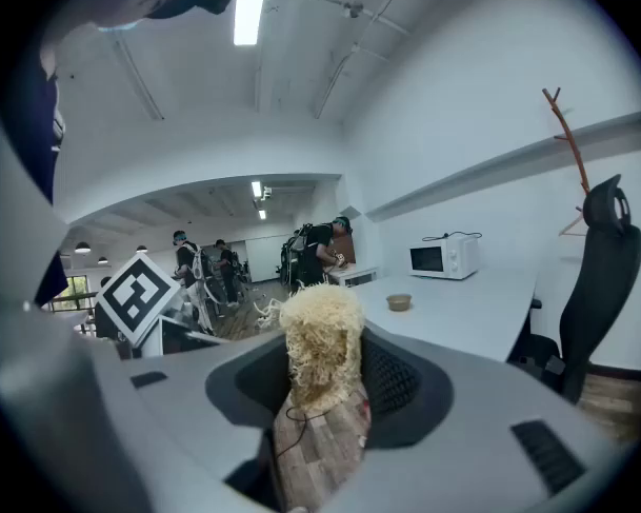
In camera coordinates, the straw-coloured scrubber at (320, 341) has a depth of 0.09 m.
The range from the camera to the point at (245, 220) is 5.29 m.
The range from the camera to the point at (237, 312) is 3.29 m.
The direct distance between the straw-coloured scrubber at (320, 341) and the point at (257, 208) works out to 5.59 m.
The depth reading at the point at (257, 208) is 5.00 m.
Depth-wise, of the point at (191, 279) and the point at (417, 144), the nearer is the point at (417, 144).
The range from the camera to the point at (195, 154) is 1.57 m.
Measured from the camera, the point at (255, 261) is 5.24 m away.
